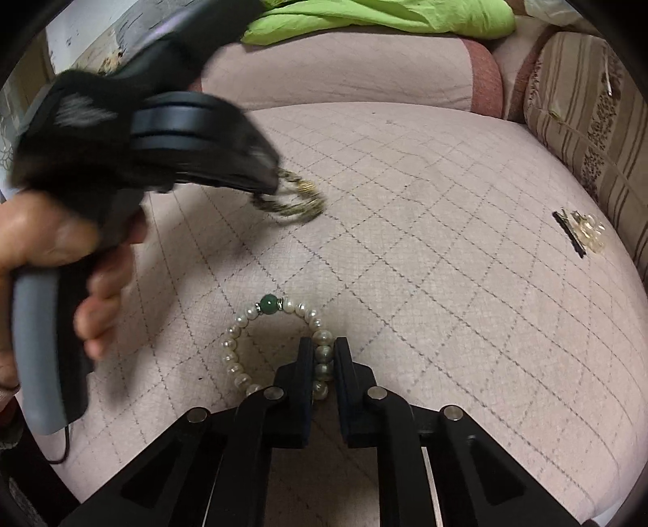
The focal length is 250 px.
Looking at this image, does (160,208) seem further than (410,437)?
Yes

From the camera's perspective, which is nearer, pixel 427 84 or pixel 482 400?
pixel 482 400

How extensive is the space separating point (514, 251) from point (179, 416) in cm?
26.7

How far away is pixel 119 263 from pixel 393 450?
0.116m

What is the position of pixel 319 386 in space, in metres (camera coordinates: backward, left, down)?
(-0.117, 0.000, 0.054)

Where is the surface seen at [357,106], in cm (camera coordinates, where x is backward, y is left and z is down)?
(-37.2, -6.8, -31.6)

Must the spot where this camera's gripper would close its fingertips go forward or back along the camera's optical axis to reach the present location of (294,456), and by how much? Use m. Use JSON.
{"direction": "back", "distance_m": 0.028}

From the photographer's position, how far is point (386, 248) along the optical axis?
0.571ft

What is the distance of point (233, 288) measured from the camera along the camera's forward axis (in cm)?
16.8

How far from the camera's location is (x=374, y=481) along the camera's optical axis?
3.51 inches

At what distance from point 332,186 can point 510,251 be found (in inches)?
6.75

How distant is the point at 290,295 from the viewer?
0.523 ft

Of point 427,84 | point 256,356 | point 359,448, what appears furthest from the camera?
point 427,84

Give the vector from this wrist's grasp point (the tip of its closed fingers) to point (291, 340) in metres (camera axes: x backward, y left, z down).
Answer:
(-0.012, 0.018, -0.001)

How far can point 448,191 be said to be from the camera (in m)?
0.206

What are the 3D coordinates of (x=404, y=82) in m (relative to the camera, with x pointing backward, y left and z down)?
(-0.378, -0.179, -0.416)

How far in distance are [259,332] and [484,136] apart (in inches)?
16.69

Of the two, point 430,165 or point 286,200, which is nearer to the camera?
point 286,200

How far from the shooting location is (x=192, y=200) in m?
0.243

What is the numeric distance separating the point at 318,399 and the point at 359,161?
0.766 ft

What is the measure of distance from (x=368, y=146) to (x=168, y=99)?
264 mm

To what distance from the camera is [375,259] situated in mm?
169

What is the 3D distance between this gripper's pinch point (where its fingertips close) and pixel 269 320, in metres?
0.040

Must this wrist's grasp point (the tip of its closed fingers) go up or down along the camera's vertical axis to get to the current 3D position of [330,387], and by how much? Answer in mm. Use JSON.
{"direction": "down", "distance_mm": 19}

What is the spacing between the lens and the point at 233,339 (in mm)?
143

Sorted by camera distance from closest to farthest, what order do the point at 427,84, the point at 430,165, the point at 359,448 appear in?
the point at 359,448
the point at 430,165
the point at 427,84

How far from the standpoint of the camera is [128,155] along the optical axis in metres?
0.046
